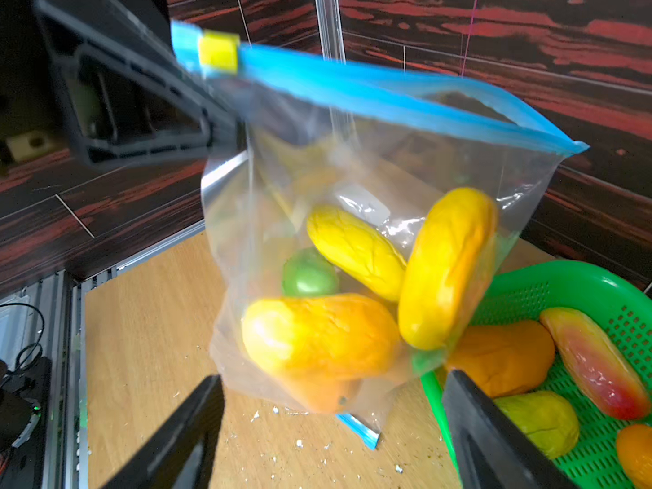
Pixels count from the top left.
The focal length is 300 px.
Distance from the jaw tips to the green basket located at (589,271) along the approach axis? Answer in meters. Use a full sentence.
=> The gripper's remaining advance to be level with the green basket located at (589,271) is 0.231 meters.
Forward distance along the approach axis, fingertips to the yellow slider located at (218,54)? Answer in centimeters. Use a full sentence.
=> Along the tool axis, the yellow slider located at (218,54) sits beyond the tool tip by 6.4 centimeters.
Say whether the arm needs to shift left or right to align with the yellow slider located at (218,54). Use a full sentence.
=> In this image, the yellow slider located at (218,54) sits on the gripper's left.
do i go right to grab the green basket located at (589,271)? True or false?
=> true
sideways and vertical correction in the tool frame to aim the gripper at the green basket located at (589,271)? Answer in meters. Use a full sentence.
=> The alignment correction needed for the green basket located at (589,271) in the gripper's own frame is 0.307 meters right and 0.124 meters down.
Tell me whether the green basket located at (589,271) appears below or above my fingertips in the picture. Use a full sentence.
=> The green basket located at (589,271) appears above the fingertips in the picture.
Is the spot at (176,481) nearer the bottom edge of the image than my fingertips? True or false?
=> True.
